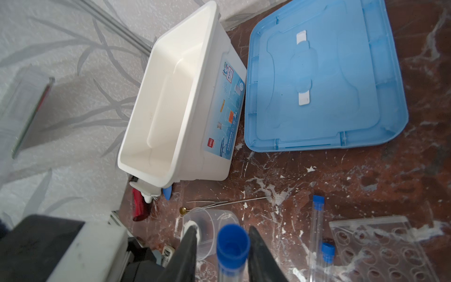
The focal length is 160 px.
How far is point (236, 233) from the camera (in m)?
0.077
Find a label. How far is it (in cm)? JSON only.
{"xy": [218, 142], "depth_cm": 32.7}
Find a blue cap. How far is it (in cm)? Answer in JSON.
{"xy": [234, 241], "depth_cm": 7.8}
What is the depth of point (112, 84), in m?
0.699
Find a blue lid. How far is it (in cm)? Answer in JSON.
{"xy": [326, 97], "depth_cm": 28.4}
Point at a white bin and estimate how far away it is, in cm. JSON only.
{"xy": [177, 145], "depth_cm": 24.1}
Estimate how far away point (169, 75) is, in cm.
45.8
